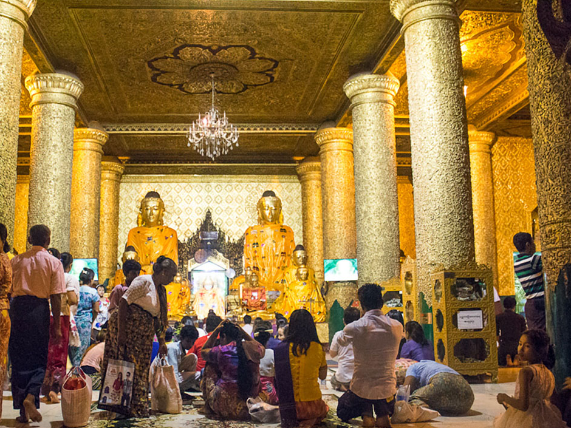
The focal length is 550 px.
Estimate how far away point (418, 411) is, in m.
4.227
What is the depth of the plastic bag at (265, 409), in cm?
438.7
